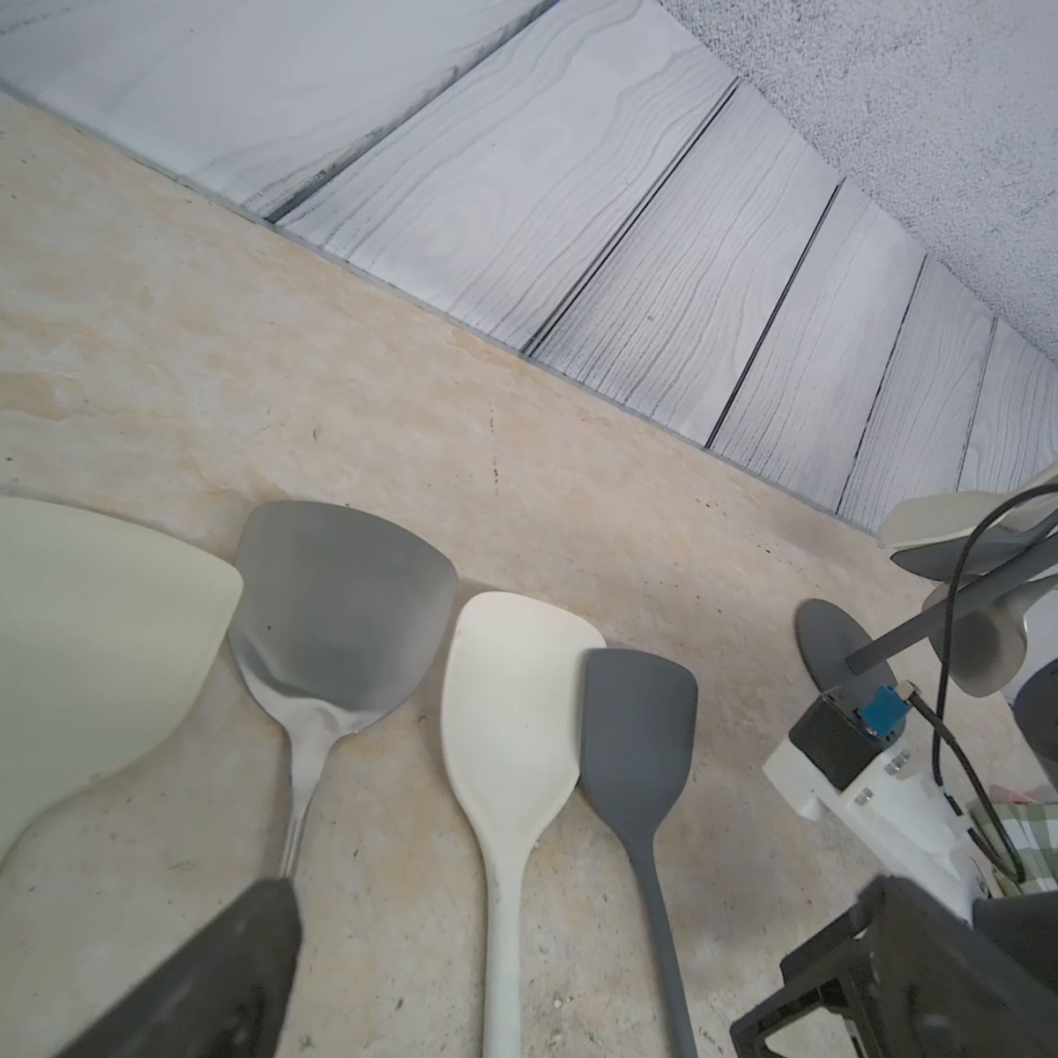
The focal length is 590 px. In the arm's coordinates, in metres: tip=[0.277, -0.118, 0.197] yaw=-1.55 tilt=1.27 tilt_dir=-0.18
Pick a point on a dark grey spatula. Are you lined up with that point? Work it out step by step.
Dark grey spatula: at (637, 689)
Where the gripper would land if lowered straight down: (287, 1029)
Gap right in the image ≈ 0.147 m
Gap up in the image ≈ 0.159 m
Image right, in the arm's axes = (cos(yaw), sin(yaw)) = (cos(-1.55), sin(-1.55)) = (0.021, -1.000)
Image up, in the arm's axes = (-sin(yaw), cos(yaw)) = (1.000, 0.021)
Move = gap right * image right + gap up * image up = 0.147 * (0.021, -1.000) + 0.159 * (1.000, 0.021) = (0.162, -0.144) m
New position = tip + move = (0.277, -0.118) + (0.162, -0.144) = (0.439, -0.262) m
Distance to move = sqrt(0.162^2 + (-0.144)^2) = 0.217 m
Lined up (within 0.02 m)? 0.217 >= 0.02, so no
